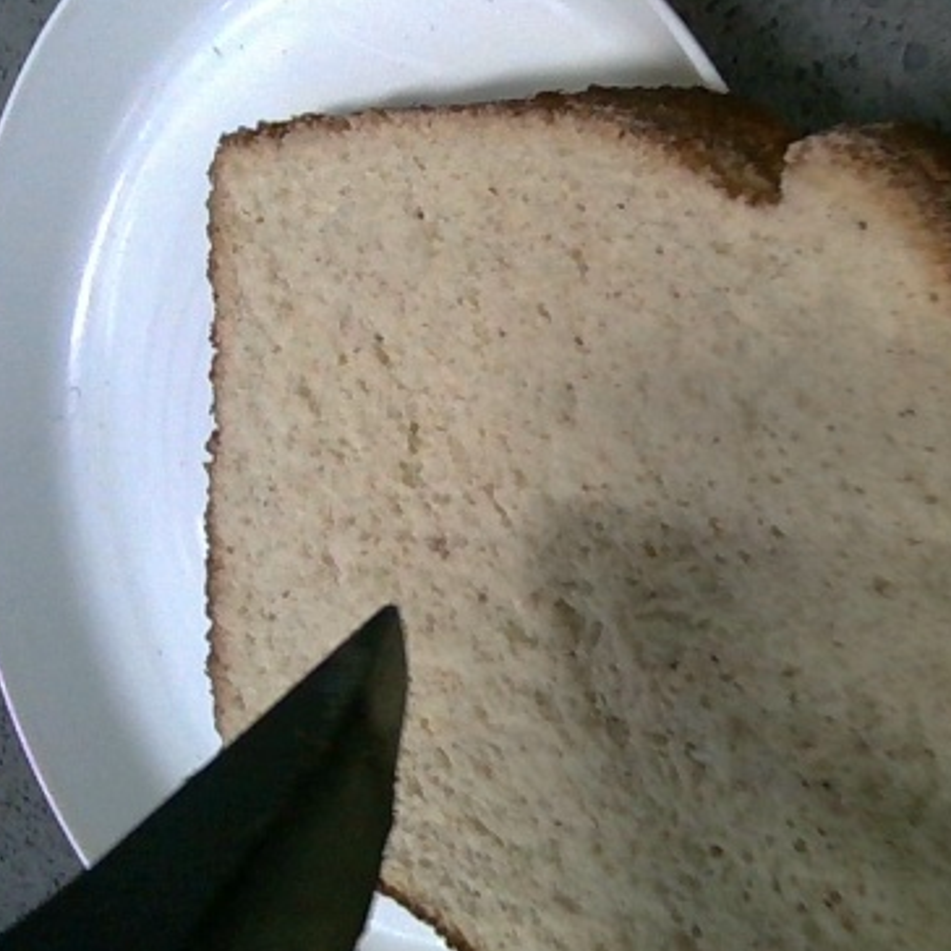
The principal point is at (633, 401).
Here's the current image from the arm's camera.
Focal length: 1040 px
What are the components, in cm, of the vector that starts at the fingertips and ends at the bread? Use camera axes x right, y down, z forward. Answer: (-0.8, -1.0, 0.7)
